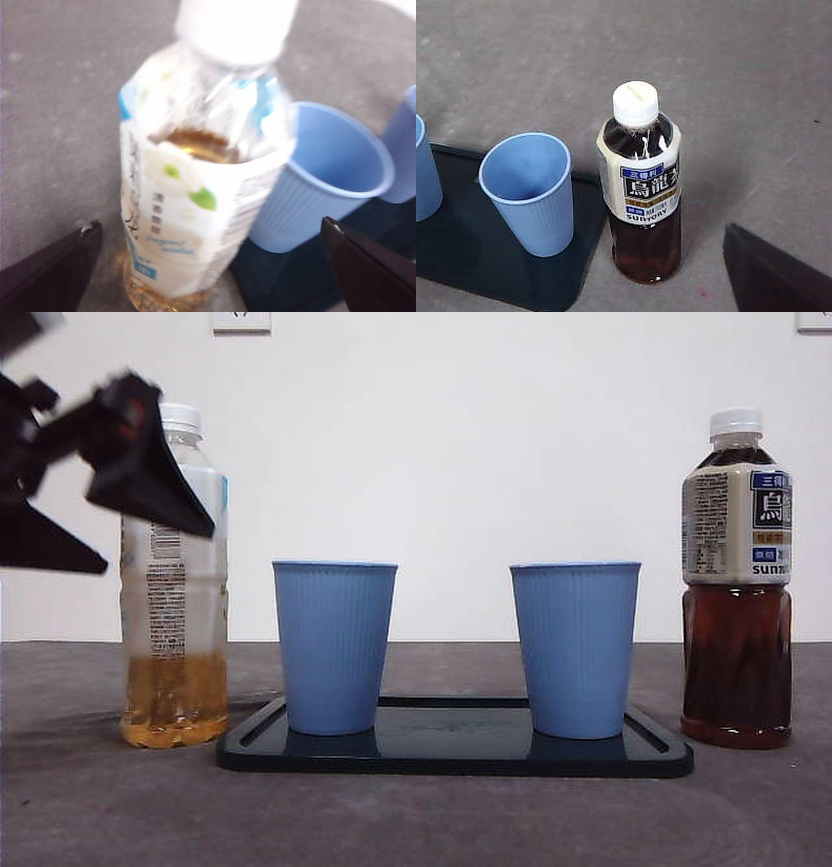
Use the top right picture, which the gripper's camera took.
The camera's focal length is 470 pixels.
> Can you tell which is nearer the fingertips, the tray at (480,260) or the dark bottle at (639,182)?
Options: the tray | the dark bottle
the dark bottle
